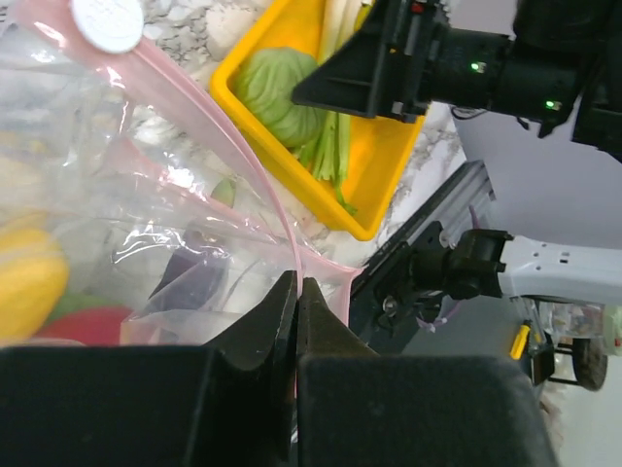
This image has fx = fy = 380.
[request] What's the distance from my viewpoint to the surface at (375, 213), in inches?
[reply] Close to 18.1 in.
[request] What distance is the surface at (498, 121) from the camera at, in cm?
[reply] 69.2 cm.
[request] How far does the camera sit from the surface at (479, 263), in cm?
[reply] About 47.8 cm.
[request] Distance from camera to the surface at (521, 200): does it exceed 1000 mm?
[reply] nope
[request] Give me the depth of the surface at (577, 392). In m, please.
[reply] It's about 2.343 m away.
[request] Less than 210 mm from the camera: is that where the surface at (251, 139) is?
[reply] nope
